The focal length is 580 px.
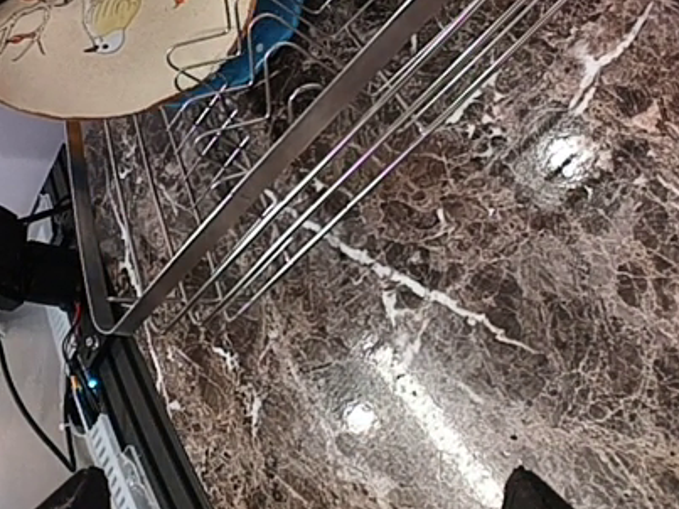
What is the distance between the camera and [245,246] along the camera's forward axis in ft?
1.303

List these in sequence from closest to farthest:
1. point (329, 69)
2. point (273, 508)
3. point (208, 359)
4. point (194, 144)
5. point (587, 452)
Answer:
point (587, 452), point (273, 508), point (329, 69), point (208, 359), point (194, 144)

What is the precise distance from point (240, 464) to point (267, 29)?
29.0cm

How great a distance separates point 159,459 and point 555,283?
0.332 m

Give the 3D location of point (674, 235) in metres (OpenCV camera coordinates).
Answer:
(0.145, -0.006, 0.222)

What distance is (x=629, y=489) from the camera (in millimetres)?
215

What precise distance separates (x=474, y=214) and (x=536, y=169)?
0.040 metres

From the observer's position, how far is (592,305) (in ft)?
0.797

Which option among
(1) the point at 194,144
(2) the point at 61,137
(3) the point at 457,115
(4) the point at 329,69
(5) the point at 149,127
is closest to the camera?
(3) the point at 457,115

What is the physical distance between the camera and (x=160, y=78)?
36.2 centimetres

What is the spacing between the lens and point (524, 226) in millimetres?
270

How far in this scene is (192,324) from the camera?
426 mm

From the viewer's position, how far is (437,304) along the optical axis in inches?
11.64

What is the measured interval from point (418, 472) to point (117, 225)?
15.10 inches

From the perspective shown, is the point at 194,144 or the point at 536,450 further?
the point at 194,144

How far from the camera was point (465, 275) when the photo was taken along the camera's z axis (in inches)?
11.32

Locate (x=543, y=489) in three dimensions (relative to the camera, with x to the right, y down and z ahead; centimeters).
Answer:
(3.4, 3.9, 8.7)

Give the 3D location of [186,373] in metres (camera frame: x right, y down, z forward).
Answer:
(-0.115, 0.091, 0.421)

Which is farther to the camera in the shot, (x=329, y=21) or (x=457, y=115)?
(x=329, y=21)

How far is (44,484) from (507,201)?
1.906ft

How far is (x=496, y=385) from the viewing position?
0.267 meters

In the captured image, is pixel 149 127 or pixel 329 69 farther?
pixel 149 127

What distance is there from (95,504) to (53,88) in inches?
12.95
